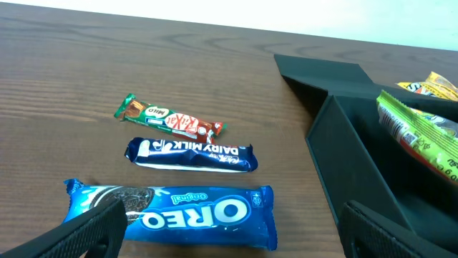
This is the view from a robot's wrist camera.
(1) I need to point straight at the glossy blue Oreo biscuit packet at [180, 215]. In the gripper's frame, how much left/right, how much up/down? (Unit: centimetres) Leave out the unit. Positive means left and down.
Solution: [+4, +7]
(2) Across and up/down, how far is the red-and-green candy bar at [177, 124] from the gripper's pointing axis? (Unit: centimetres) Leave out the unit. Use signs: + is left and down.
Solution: [+7, +5]
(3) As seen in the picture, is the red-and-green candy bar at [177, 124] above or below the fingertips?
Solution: Above.
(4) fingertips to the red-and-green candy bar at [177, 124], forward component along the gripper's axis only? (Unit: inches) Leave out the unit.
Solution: 7
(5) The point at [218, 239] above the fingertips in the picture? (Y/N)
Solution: N.
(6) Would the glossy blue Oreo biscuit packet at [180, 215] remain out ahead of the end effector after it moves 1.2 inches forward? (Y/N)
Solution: Y.
